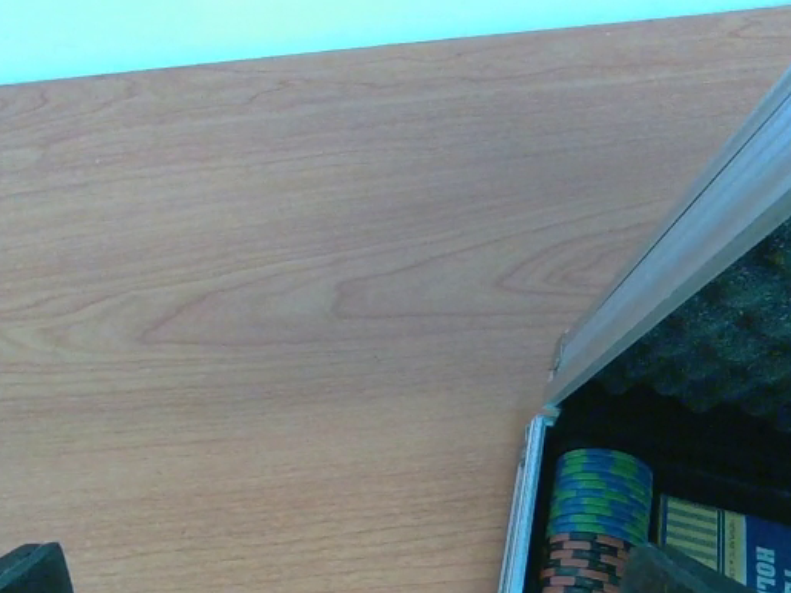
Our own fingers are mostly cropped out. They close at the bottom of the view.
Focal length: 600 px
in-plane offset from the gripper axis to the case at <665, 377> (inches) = 4.9 to the right, 1.2 down
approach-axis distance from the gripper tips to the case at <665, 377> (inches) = 5.4
